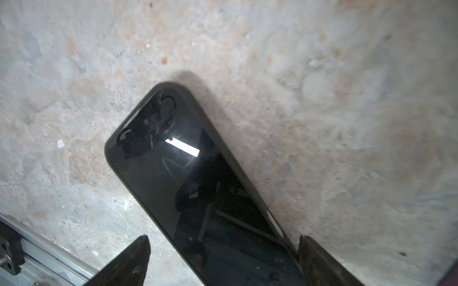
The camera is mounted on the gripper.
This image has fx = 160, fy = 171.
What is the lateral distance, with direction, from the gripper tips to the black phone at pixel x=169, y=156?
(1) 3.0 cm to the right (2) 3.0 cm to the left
(2) 3.0 cm to the left

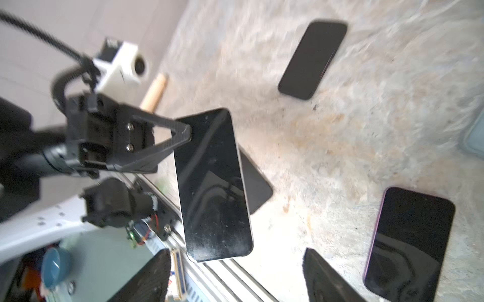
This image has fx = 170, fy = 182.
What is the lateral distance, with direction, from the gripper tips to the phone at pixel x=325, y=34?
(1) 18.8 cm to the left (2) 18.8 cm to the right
(2) 18.8 cm to the right

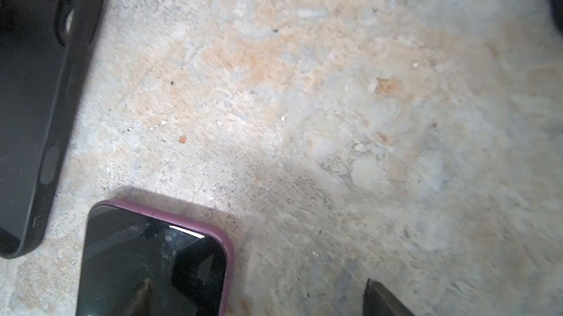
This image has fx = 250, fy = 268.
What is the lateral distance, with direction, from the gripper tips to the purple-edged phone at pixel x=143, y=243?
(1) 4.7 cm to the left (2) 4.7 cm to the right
(1) 4.7 cm to the left

